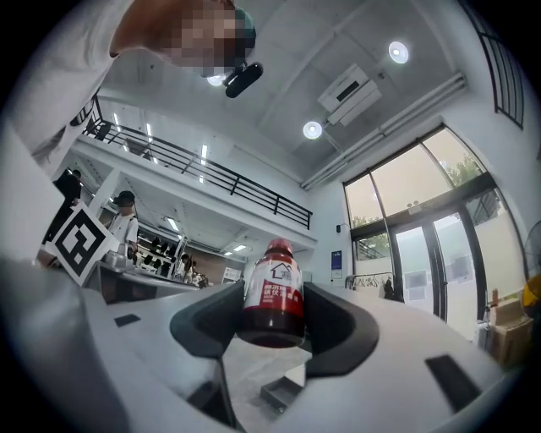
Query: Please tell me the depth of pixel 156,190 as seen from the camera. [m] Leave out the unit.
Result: 2.17
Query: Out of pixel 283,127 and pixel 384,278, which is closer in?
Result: pixel 384,278
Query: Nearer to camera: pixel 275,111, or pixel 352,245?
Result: pixel 352,245
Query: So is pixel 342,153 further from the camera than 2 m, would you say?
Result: Yep
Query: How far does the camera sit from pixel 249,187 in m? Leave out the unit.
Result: 3.33
